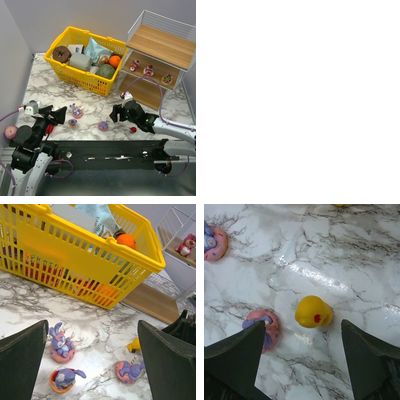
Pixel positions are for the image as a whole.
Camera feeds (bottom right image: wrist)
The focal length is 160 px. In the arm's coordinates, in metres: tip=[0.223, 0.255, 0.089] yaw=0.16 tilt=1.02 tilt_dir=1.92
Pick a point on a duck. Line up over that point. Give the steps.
Duck: at (313, 312)
Where the gripper would land: (309, 323)
Error right in the picture: about 0.004 m
Error up in the picture: about 0.013 m
Picture right, in the arm's axes = (cos(yaw), sin(yaw)) = (cos(0.16), sin(0.16)) = (0.987, 0.159)
Picture up, in the arm's axes = (-sin(yaw), cos(yaw)) = (-0.159, 0.987)
Move = error right * picture right + error up * picture up = 0.004 * (0.987, 0.159) + 0.013 * (-0.159, 0.987) = (0.002, 0.013) m
Goal = tip + move = (0.223, 0.255) + (0.002, 0.013) = (0.225, 0.268) m
Distance to move = sqrt(0.002^2 + 0.013^2) = 0.013 m
Lined up to begin with (within 0.02 m)? 0.013 < 0.02, so yes
